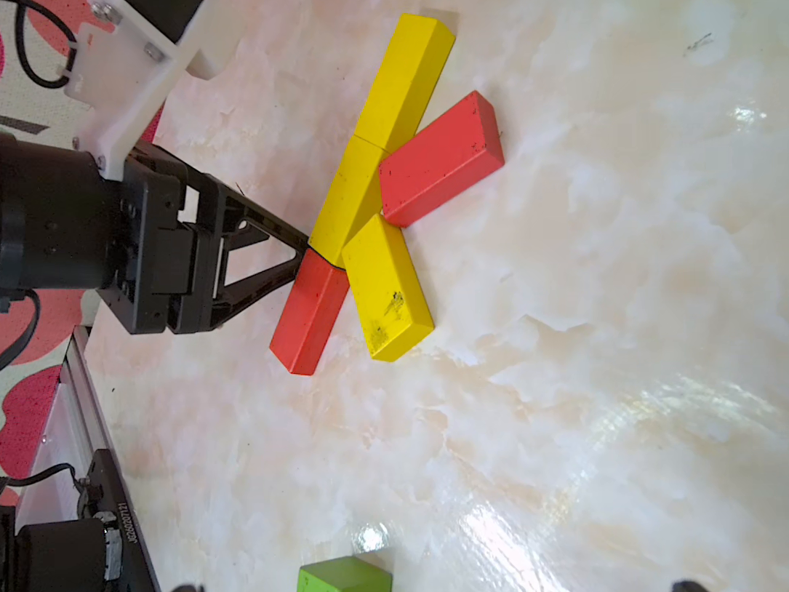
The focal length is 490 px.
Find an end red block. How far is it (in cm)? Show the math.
Position in the image: (322, 285)
Opposite edges: (288, 370), (329, 264)
Size in the image = sqrt((329 - 288)**2 + (370 - 264)**2) = 114 px
Actual size ~ 5.9 cm
Depth = focal length * actual size / size in the image = 490 * 5.9 / 114 = 25.4 cm
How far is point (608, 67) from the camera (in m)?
0.187
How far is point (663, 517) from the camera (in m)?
0.152
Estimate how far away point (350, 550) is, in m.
0.237
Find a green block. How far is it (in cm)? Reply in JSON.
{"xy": [347, 588], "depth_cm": 19.9}
